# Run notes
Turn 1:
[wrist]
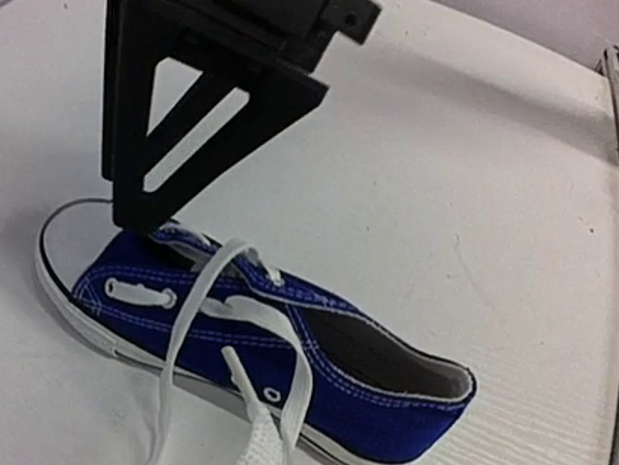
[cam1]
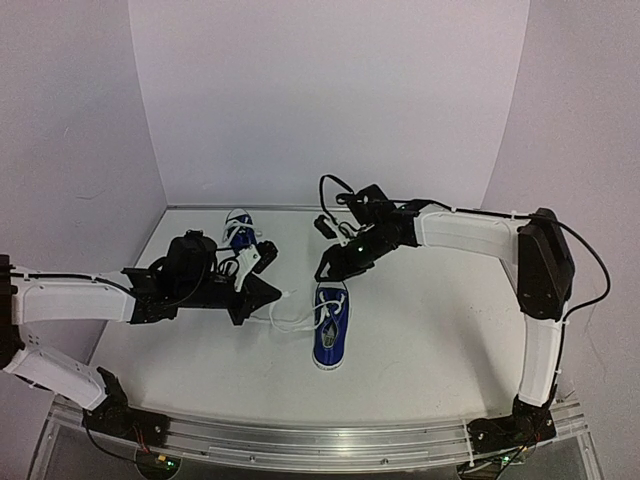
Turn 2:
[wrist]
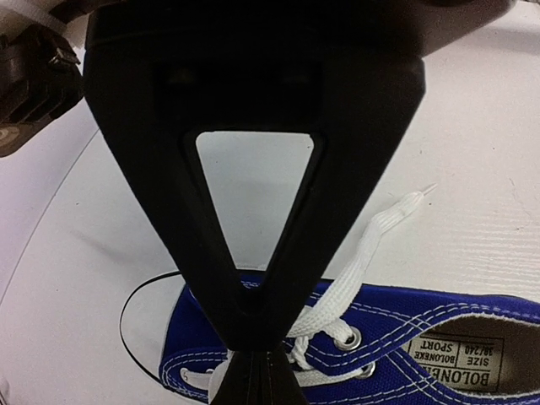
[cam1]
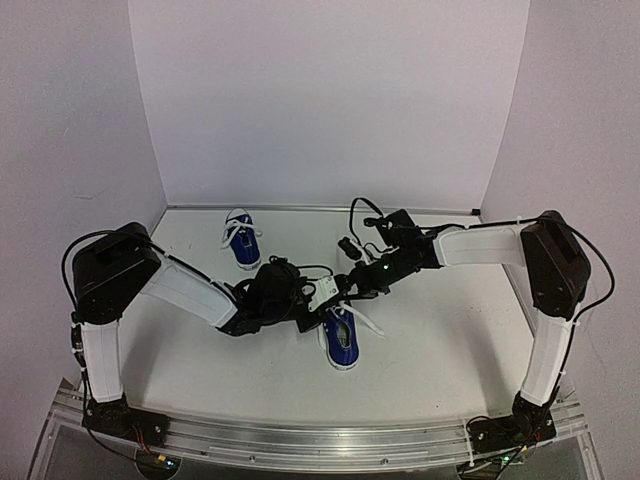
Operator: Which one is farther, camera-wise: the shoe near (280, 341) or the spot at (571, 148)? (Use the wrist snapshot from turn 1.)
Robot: I think the spot at (571, 148).
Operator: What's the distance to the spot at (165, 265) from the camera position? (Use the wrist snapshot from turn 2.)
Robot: It's roughly 22.0 centimetres from the lens.
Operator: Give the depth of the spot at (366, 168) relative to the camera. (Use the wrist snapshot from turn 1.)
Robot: Its depth is about 39.4 centimetres.
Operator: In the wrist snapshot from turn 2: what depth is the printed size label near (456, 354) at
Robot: Its depth is about 10.2 centimetres.
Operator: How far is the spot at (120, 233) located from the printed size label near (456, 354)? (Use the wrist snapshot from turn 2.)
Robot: Best guess: 28.9 centimetres.
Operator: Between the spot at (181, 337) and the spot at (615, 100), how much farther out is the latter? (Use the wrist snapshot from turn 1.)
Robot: 29.4 centimetres behind.
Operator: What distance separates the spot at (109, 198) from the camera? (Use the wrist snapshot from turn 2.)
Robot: Roughly 30.5 centimetres.
